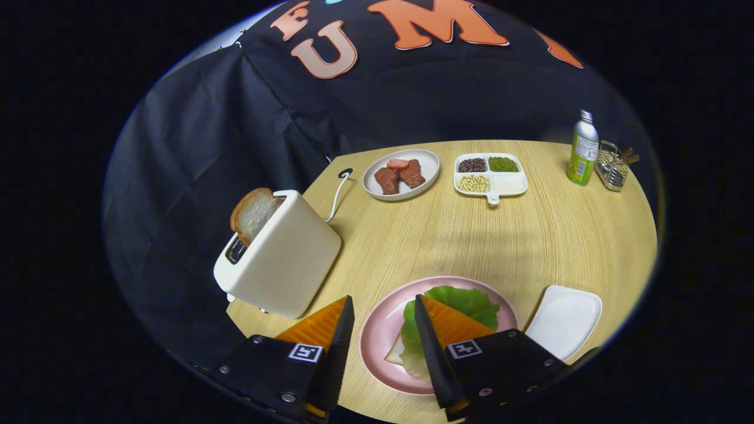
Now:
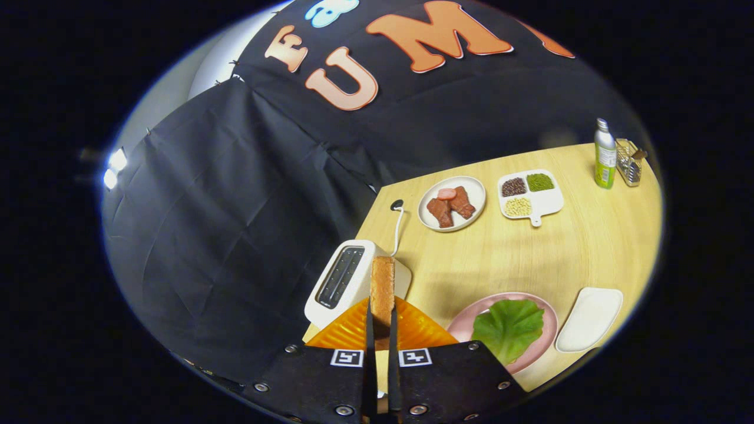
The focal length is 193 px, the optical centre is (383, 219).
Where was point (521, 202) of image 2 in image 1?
[479, 180]
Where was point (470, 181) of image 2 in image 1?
[426, 155]
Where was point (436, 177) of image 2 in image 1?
[393, 150]
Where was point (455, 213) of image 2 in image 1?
[402, 183]
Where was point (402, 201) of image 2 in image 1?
[351, 170]
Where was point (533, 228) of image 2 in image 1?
[490, 208]
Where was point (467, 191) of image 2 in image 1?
[421, 164]
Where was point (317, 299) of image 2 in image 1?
[227, 255]
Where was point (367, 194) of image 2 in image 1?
[321, 162]
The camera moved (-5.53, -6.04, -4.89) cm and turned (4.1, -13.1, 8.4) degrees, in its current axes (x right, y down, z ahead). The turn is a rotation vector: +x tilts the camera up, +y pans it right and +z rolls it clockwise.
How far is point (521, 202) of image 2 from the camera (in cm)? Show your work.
Same point in image 1: (479, 180)
Lens distortion: too large to triangulate
Depth by eye ≈ 37.1 cm
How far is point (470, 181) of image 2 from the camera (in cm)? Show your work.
Same point in image 1: (426, 155)
Lens distortion: too large to triangulate
Depth by eye ≈ 52.3 cm
